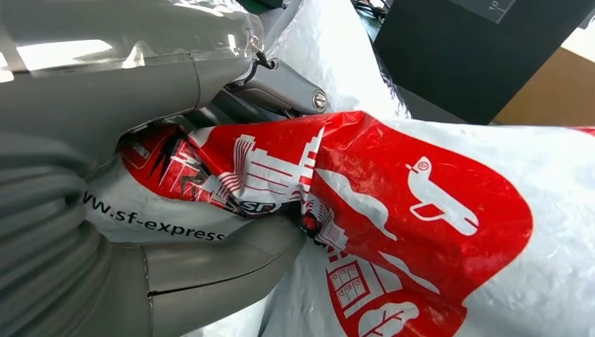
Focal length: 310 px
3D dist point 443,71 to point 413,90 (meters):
0.034
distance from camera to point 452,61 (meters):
0.282
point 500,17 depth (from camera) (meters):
0.247
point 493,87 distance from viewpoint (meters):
0.277
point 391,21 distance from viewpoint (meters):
0.290
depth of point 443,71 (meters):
0.291
